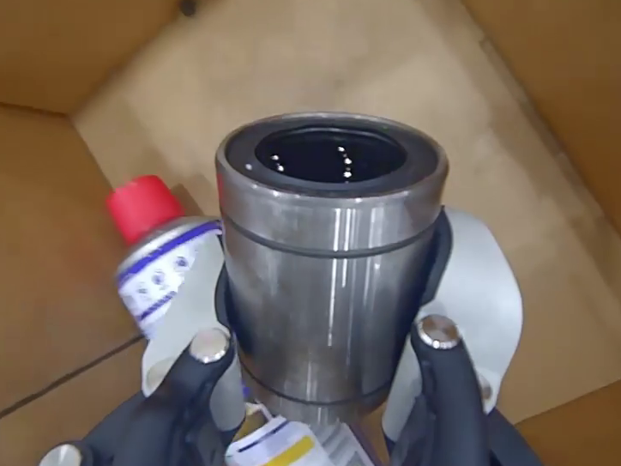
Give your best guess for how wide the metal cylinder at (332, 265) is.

5.1cm

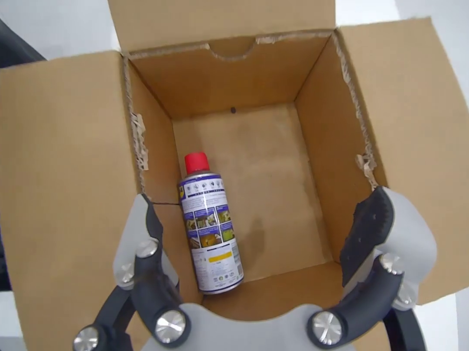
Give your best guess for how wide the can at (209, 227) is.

6.2cm

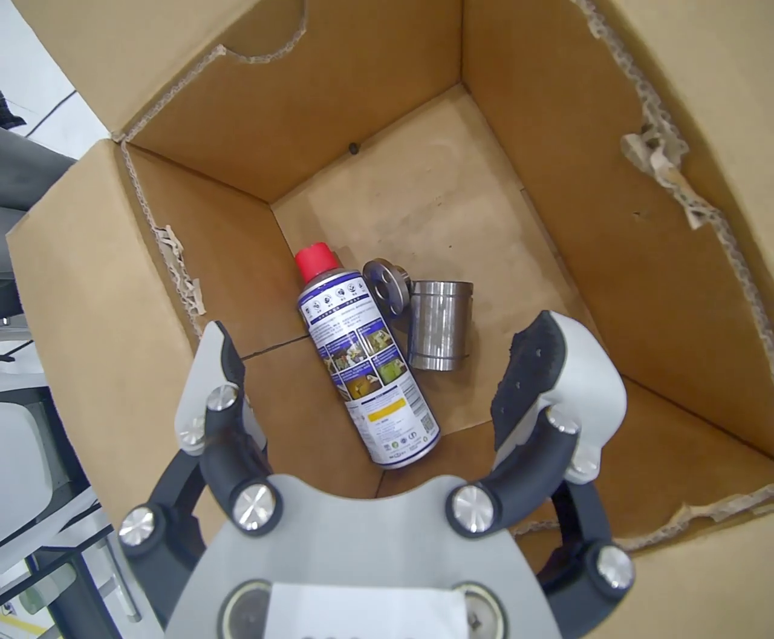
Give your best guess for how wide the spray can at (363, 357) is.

6.0cm

